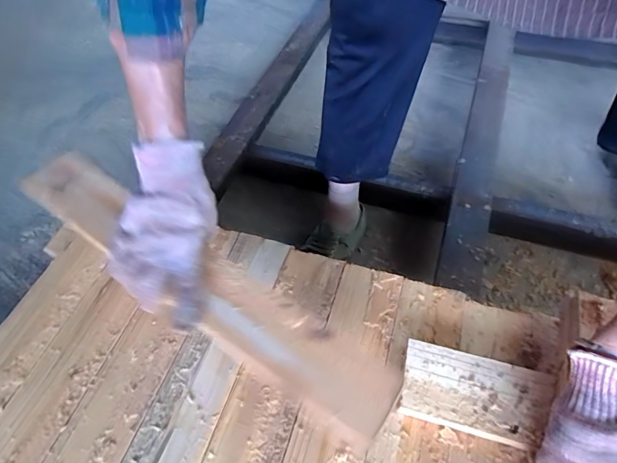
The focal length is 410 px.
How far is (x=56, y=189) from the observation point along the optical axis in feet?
1.587

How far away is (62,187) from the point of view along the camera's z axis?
0.488 metres

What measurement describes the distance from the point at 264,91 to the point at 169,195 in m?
0.579

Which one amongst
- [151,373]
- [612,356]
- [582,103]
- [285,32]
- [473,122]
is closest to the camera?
[612,356]

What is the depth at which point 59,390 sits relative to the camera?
0.422 meters

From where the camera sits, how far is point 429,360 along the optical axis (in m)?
0.416

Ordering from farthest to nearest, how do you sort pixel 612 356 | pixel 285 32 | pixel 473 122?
pixel 285 32 > pixel 473 122 > pixel 612 356

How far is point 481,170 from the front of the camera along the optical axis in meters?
0.727

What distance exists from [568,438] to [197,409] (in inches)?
12.80

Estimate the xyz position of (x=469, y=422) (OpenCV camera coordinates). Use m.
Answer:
(0.149, 0.177, 0.383)

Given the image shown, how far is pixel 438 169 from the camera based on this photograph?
830 millimetres

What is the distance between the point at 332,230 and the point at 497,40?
0.660 m

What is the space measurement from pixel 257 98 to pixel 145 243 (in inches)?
22.93

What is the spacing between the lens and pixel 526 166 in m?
0.854

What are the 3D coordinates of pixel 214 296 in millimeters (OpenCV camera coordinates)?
(-93, 64, 397)

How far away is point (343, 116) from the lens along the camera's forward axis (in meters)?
0.547

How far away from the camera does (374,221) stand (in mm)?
800

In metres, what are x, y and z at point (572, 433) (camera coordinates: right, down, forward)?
(0.200, 0.154, 0.317)

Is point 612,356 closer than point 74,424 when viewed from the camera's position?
Yes

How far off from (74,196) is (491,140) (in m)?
0.690

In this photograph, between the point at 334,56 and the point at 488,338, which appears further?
the point at 334,56

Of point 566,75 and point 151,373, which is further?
point 566,75

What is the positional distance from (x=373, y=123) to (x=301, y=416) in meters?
0.389
